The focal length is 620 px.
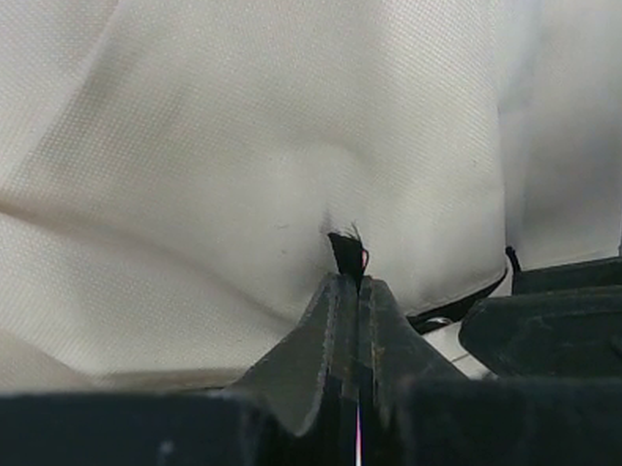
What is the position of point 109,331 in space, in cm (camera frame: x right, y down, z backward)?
(-4.6, 2.3, -14.8)

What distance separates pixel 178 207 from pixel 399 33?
65mm

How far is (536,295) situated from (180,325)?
0.283 ft

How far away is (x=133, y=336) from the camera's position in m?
0.15

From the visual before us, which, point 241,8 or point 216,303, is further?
point 216,303

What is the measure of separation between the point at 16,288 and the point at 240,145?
5.8 cm

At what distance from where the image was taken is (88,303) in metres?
0.15

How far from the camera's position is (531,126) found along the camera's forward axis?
179 mm

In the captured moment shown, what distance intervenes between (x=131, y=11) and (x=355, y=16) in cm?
4.8

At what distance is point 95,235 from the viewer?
0.14 meters

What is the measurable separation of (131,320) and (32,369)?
0.083 ft

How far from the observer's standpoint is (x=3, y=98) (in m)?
0.13

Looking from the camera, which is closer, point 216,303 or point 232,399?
point 232,399

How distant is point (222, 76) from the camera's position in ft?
0.46

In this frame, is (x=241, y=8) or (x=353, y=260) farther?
(x=353, y=260)

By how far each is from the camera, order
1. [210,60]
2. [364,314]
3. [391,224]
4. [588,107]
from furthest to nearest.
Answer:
[588,107] > [391,224] > [210,60] > [364,314]

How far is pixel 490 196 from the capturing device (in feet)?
0.53

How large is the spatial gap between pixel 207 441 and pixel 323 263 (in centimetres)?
12.8

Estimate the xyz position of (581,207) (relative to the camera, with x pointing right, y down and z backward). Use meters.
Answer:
(0.092, -0.009, -0.202)

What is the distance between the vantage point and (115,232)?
0.15m

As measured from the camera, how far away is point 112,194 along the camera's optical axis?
0.473 feet

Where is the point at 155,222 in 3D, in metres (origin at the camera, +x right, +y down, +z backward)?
(-0.036, -0.002, -0.148)

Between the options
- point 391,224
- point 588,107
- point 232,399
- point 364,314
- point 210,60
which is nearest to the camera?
point 232,399
